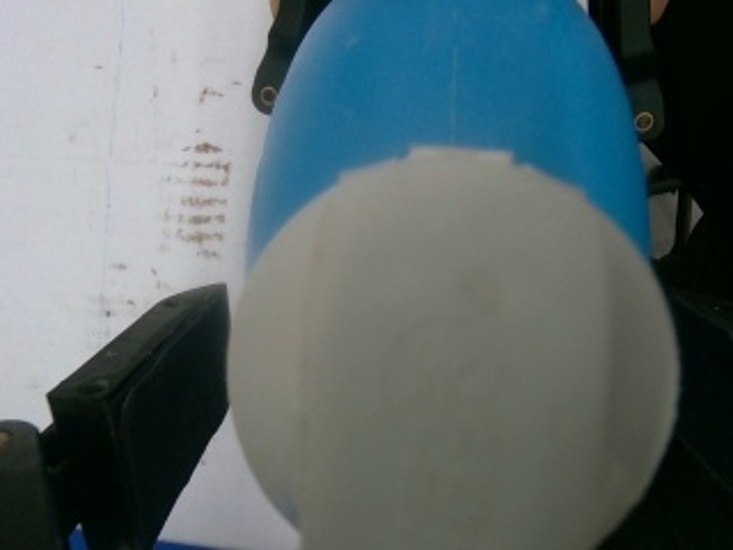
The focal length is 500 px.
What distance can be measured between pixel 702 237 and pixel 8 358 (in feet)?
1.914

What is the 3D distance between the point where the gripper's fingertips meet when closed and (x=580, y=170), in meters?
0.049

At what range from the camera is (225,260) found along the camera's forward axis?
32.2cm

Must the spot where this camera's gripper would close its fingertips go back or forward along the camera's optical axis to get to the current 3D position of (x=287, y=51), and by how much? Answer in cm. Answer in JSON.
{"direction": "forward", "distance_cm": 1.9}

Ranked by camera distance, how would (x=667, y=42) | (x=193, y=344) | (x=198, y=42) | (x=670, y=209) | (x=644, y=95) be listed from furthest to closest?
(x=670, y=209)
(x=667, y=42)
(x=198, y=42)
(x=644, y=95)
(x=193, y=344)

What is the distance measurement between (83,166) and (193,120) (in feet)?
0.254

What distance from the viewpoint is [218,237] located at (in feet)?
1.053

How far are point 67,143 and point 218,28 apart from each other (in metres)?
0.121

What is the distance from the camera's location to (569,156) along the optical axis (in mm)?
74

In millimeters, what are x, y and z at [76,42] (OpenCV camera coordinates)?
(-181, -146, 319)

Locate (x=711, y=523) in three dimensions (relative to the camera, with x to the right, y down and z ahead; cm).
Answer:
(28.5, 20.6, 39.4)

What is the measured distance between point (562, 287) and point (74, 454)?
0.217 feet

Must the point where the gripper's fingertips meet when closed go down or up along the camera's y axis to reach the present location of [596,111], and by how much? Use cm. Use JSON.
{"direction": "up", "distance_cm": 3.4}

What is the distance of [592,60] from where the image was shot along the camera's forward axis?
0.266ft

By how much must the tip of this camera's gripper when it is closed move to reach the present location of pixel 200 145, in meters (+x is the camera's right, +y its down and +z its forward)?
(-0.119, -0.089, 0.205)

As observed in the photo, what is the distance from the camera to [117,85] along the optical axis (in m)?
0.319

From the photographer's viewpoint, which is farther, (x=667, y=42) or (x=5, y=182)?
(x=667, y=42)

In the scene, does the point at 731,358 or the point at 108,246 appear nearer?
the point at 731,358

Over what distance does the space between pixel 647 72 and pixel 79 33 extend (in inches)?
13.16

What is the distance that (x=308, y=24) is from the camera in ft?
0.426

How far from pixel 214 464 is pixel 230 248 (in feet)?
0.469

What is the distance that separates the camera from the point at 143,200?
0.323 meters

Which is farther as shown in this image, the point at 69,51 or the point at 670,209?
the point at 670,209

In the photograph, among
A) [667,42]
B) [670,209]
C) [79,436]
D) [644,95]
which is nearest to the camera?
[79,436]

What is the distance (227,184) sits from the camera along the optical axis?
1.043 feet

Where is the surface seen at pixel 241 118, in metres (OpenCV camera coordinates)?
(-0.078, -0.098, 0.314)

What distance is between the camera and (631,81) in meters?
0.122
